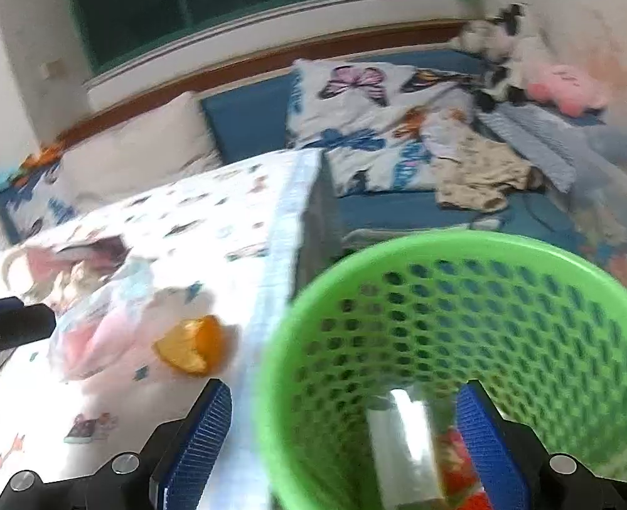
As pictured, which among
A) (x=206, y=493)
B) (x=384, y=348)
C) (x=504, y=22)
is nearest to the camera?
(x=206, y=493)

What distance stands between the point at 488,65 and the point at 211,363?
1.29 m

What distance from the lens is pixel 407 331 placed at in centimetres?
33.9

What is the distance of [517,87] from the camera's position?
36.94 inches

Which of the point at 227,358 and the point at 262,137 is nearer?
the point at 227,358

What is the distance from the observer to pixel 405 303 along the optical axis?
322 mm

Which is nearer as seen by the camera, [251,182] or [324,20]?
[251,182]

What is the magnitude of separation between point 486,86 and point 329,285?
3.684ft

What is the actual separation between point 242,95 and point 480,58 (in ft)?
2.71

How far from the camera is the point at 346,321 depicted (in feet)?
0.96

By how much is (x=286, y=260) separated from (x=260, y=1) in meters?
1.96

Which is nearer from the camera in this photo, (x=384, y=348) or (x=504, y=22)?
(x=384, y=348)

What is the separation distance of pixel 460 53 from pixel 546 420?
123.5 centimetres

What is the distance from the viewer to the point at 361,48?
55.46 inches

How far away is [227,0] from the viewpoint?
173.2 centimetres

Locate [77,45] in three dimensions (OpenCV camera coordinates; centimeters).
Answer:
(-142.3, -126.8, 174.3)

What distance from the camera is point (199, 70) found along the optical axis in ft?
5.61

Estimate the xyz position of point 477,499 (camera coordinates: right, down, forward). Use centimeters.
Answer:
(13.8, 20.8, 26.1)

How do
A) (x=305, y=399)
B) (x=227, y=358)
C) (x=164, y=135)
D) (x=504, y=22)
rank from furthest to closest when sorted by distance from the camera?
(x=164, y=135) → (x=504, y=22) → (x=227, y=358) → (x=305, y=399)

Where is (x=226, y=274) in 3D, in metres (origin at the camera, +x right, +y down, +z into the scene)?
(-0.082, 0.017, 0.359)

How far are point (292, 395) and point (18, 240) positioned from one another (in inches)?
71.30

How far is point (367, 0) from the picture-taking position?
1.62 metres

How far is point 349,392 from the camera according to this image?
31.6 centimetres
